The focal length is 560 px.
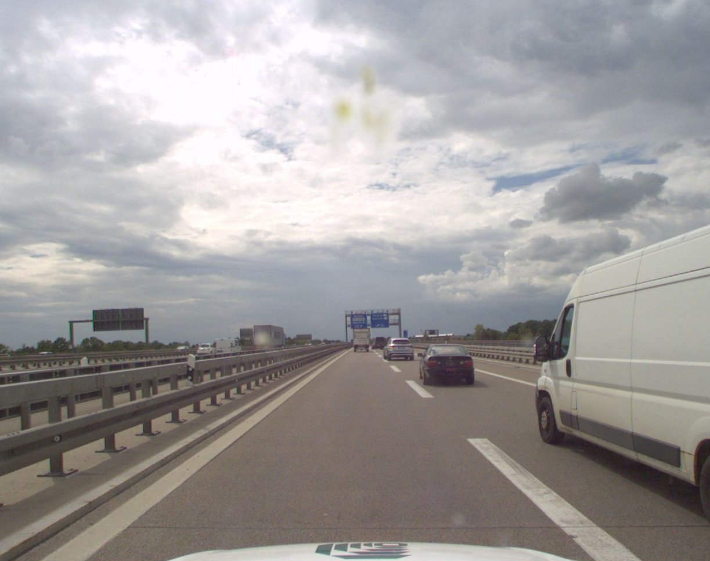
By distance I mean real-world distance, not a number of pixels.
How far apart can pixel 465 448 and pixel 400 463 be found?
134 cm

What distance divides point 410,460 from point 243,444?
261 centimetres

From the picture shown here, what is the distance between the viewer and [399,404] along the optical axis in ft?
42.4

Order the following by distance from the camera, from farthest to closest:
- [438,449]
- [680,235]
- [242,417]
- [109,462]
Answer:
[242,417] → [438,449] → [109,462] → [680,235]

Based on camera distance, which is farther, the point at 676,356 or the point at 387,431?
the point at 387,431

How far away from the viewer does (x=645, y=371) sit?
5135 millimetres

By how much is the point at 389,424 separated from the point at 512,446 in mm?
2709

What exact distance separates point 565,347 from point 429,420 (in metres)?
3.76

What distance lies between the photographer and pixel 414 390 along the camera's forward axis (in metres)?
16.4

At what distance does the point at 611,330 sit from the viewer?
19.6 ft

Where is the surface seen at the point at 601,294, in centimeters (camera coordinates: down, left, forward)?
(17, -276, 631)

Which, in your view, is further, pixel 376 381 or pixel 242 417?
pixel 376 381

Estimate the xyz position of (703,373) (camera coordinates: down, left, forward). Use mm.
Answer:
(708, -2683, 4283)

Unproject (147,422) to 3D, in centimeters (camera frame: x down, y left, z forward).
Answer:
(219, 323, 864)

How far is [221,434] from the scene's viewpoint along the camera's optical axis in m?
8.95

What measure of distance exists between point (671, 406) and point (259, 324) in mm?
75681

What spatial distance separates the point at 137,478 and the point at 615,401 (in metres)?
5.17

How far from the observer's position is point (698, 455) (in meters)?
4.27

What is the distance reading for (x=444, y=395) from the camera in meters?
14.6

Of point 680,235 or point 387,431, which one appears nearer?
point 680,235

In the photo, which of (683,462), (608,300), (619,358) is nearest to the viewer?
(683,462)

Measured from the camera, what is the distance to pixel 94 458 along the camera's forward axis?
6898mm

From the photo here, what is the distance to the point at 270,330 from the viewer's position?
7908 centimetres
